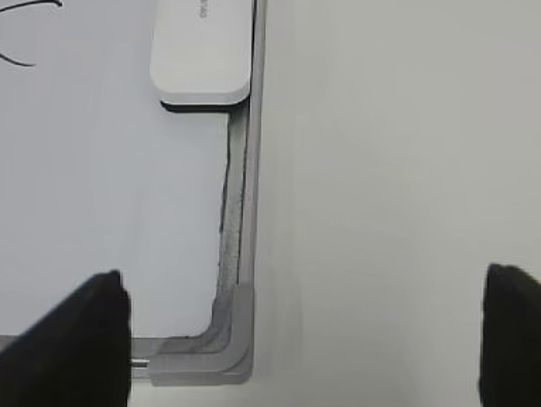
[request] Would you say point (475, 45) sits under 90 cm away from the camera? Reply YES or NO.
[reply] YES
[request] Let me know whether point (318, 291) is farther from the camera than 20 cm. Reply YES or NO.
[reply] YES
[request] what depth is point (0, 13) at
(Unit: centimetres)
[reply] About 48.2 cm.
[request] Please determine how far apart point (475, 45) and point (95, 190) are. (Unit: centimetres)
[reply] Somewhere around 27.6 cm.
[request] I want to know how far point (120, 142) is from point (318, 291). (Unit: centimetres)
[reply] It's about 15.0 cm.
